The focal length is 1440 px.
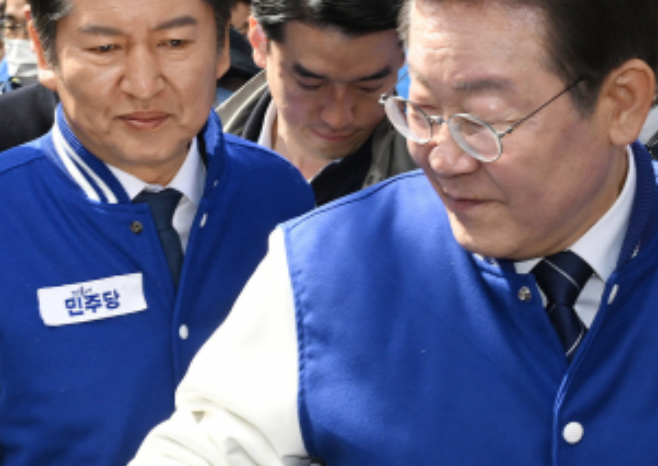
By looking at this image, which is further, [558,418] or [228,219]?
[228,219]

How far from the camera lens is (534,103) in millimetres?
2022

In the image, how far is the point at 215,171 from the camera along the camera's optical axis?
2625mm

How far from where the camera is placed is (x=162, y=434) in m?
2.13

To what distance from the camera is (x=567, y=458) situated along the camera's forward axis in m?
1.88

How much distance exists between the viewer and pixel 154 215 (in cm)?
255

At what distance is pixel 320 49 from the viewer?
3.45 meters

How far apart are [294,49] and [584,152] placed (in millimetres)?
1530

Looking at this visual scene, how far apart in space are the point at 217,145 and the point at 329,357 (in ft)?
2.57

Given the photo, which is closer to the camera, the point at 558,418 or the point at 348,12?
the point at 558,418

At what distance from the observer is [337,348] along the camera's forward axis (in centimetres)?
200

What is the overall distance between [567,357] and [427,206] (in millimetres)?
322

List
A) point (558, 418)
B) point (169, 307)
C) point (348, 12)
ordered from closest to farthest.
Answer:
1. point (558, 418)
2. point (169, 307)
3. point (348, 12)

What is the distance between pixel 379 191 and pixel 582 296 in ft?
1.12

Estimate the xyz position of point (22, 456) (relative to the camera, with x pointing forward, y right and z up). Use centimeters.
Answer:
(232, -50, -36)

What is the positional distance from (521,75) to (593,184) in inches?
7.9

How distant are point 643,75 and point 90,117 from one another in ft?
3.20

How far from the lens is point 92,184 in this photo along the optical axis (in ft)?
8.21

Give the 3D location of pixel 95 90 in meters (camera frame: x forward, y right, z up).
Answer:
(2.54, -0.41, 0.25)

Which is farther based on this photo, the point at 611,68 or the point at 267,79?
the point at 267,79

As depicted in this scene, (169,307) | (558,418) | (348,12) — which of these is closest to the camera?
(558,418)

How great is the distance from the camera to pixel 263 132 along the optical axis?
12.3 ft

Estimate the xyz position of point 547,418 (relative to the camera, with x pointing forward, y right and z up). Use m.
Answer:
(1.90, 0.29, -0.24)
